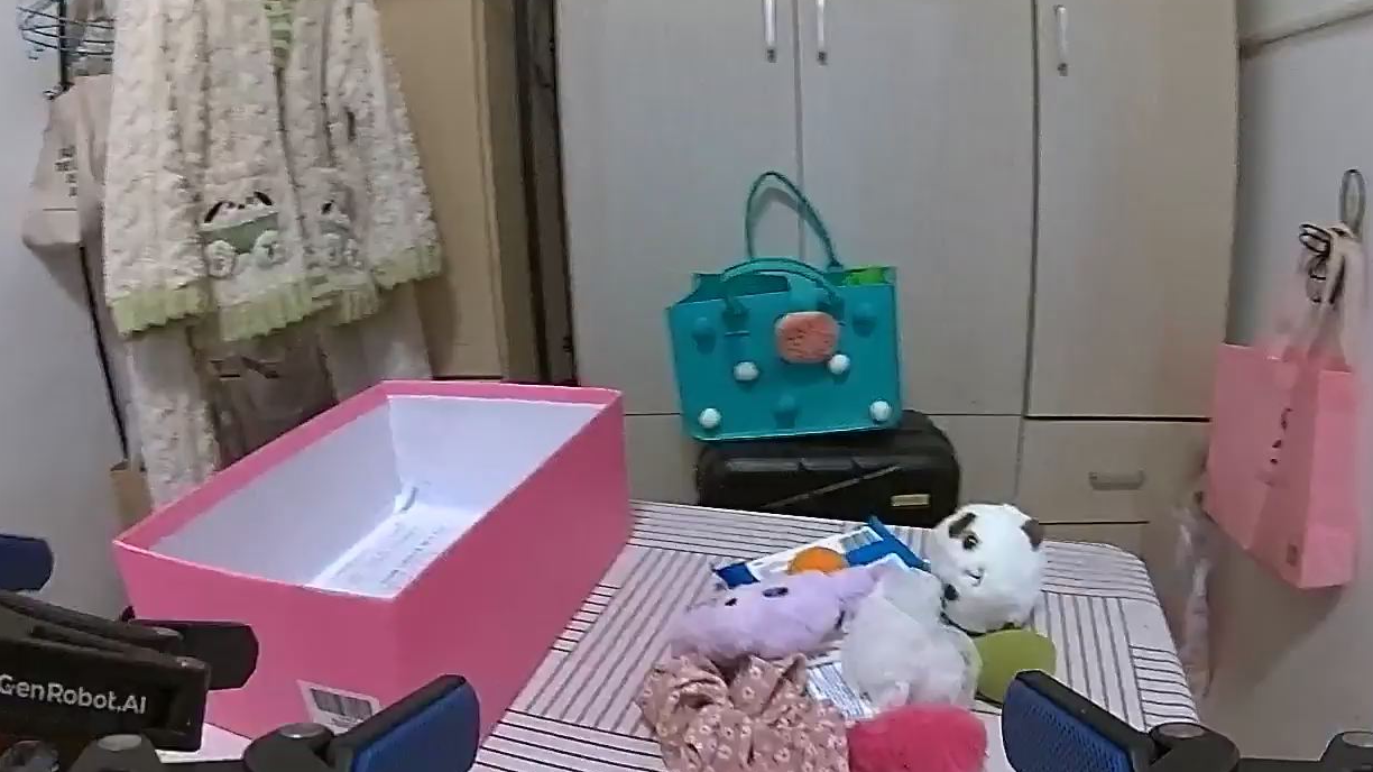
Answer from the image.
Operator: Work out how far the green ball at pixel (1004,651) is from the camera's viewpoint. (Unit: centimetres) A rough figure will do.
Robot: 40cm.
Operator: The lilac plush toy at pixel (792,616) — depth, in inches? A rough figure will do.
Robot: 16in.
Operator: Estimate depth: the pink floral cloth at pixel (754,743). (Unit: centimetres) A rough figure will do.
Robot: 35cm.
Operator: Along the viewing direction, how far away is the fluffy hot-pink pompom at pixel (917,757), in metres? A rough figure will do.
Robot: 0.34m.
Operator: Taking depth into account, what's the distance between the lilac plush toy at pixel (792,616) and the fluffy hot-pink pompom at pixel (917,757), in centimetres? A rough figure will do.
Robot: 9cm.
